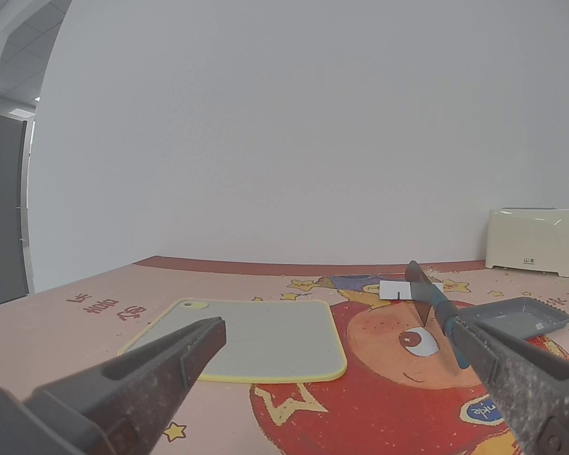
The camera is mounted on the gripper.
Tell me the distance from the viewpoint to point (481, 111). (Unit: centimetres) Around 52.0 cm
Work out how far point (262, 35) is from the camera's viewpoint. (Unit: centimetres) Around 59.2 cm
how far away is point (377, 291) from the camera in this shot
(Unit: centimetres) Around 44.2 cm
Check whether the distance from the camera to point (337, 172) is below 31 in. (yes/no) Yes
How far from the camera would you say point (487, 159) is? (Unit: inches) Around 21.2 in
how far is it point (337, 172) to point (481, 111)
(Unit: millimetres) Around 483 mm
